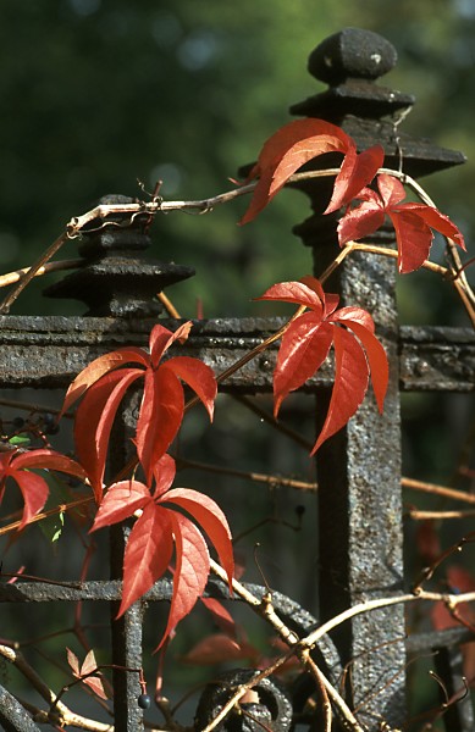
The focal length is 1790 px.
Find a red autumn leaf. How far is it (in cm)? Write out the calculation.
Position in the image: (164, 538)
Endpoints: (154, 467), (191, 609)
Size in the image = √((191 − 154)² + (609 − 467)²) = 147 px
Actual size ≈ 9.2 cm
Depth = focal length × actual size ÷ size in the image = 1790 × 9.2 ÷ 147 = 112.0 cm
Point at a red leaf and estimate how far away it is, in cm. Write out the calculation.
Position in the image: (316, 348)
Endpoints: (297, 282), (353, 411)
Size in the image = √((353 − 297)² + (411 − 282)²) = 141 px
Actual size ≈ 9.3 cm
Depth = focal length × actual size ÷ size in the image = 1790 × 9.3 ÷ 141 = 118.1 cm
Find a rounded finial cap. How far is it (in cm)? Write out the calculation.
Position in the image: (352, 56)
Endpoints: (308, 64), (395, 50)
Size in the image = √((395 − 308)² + (64 − 50)²) = 88 px
Actual size ≈ 6.8 cm
Depth = focal length × actual size ÷ size in the image = 1790 × 6.8 ÷ 88 = 138.3 cm
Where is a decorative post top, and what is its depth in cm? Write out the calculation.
Position in the image: (369, 100)
Endpoints: (320, 43), (430, 172)
Size in the image = √((430 − 320)² + (172 − 43)²) = 170 px
Actual size ≈ 13.1 cm
Depth = focal length × actual size ÷ size in the image = 1790 × 13.1 ÷ 170 = 137.9 cm
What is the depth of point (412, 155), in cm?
136.8
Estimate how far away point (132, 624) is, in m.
1.230
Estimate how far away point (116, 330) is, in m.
1.244
